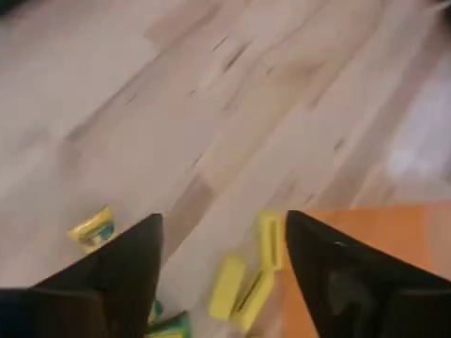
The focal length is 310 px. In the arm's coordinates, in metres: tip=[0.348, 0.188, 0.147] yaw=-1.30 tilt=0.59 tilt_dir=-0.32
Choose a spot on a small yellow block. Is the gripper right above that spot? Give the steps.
Small yellow block: at (226, 290)
Where the gripper would land: (145, 218)
Offset right in the image: about 0.073 m
Offset up in the image: about -0.064 m
Image right, in the arm's axes = (cos(yaw), sin(yaw)) = (cos(-1.30), sin(-1.30)) = (0.267, -0.964)
Image up, in the arm's axes = (-sin(yaw), cos(yaw)) = (0.964, 0.267)
Move = offset right * image right + offset up * image up = 0.073 * (0.267, -0.964) + (-0.064) * (0.964, 0.267) = (-0.042, -0.087) m
New position = tip + move = (0.348, 0.188) + (-0.042, -0.087) = (0.306, 0.101) m
Length of the move = sqrt((-0.042)^2 + (-0.087)^2) = 0.097 m
Lined up (within 0.02 m)? 0.097 >= 0.02, so no
